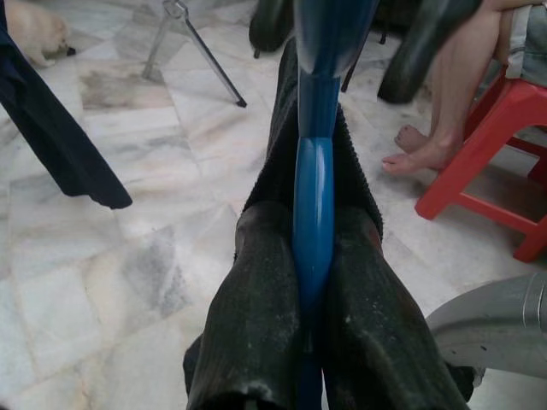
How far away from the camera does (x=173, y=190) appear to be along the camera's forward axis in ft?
3.339

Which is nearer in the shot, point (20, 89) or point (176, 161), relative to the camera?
point (20, 89)

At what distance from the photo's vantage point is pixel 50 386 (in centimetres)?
71.7

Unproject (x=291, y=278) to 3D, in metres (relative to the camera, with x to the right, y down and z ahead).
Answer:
(0.003, 0.013, 0.066)

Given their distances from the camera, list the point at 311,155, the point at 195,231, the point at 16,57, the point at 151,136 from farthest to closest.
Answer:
1. the point at 151,136
2. the point at 195,231
3. the point at 16,57
4. the point at 311,155

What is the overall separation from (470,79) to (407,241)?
0.437m

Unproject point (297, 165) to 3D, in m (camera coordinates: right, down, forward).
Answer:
(0.005, -0.010, 0.078)

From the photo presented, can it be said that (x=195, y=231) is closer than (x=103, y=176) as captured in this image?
No

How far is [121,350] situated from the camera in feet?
2.502

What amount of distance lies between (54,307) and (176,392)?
0.360 meters

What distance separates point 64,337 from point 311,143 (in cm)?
90.2

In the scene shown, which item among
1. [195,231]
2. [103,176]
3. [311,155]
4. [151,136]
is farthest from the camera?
[151,136]

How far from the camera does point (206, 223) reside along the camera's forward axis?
3.147 ft

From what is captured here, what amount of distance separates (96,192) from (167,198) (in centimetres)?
24.6

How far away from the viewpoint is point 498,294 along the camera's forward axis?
34.1cm

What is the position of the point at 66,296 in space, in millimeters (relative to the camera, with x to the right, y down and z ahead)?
(-505, 211, 825)

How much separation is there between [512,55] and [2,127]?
1.466 meters

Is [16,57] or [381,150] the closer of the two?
[16,57]

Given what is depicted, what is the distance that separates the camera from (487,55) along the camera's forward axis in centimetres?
76.7

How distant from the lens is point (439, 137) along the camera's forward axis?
897 mm

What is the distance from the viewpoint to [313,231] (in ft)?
0.229

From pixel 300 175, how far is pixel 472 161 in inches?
35.65

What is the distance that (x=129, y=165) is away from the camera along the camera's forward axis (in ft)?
3.485
